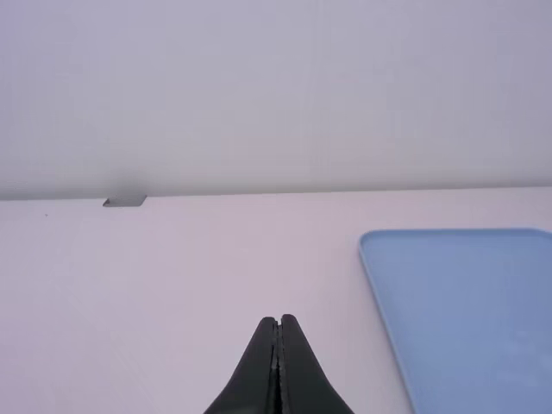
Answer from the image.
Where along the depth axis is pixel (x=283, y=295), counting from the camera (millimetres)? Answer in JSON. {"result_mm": 376}
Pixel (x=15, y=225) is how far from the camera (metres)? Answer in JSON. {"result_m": 0.506}
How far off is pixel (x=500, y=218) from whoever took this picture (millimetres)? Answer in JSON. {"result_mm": 503}
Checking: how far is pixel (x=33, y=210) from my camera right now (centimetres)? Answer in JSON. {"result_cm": 54.6}
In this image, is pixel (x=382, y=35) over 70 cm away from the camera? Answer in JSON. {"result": false}
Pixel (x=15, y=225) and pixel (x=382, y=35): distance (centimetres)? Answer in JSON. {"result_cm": 61.0}
